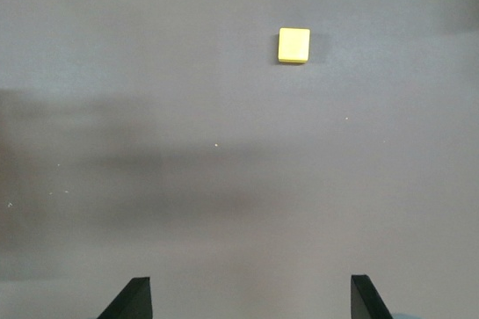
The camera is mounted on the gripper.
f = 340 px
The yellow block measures 5 centimetres across.
